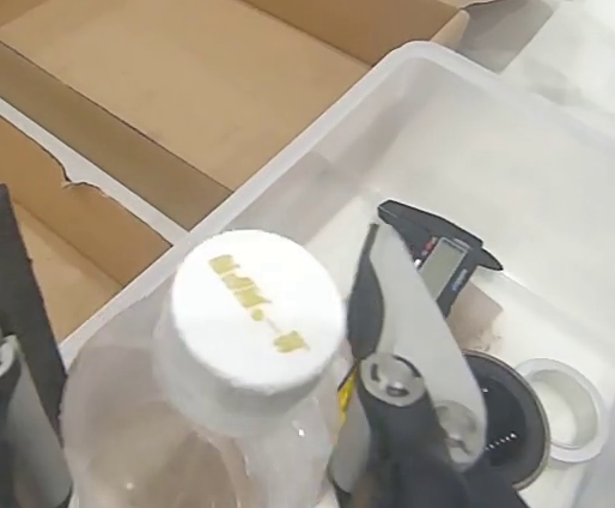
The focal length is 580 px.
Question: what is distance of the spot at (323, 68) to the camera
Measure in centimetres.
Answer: About 42.2 cm

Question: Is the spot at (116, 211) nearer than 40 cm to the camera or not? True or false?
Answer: True

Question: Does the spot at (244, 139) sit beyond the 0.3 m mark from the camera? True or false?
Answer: True

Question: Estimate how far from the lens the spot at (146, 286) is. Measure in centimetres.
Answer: About 19.1 cm

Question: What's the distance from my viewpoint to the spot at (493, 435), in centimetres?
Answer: About 24.2 cm

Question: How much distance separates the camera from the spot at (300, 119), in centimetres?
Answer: About 38.9 cm

